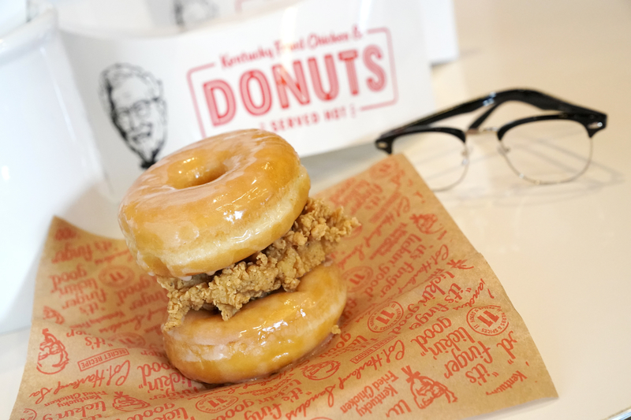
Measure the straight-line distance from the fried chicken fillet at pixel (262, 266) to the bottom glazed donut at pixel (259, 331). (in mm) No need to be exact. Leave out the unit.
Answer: 28
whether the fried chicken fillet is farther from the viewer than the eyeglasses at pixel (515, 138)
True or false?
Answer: False
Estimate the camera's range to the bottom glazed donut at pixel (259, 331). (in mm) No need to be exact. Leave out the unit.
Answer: 300
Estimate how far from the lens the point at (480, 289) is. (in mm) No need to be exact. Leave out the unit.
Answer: 298
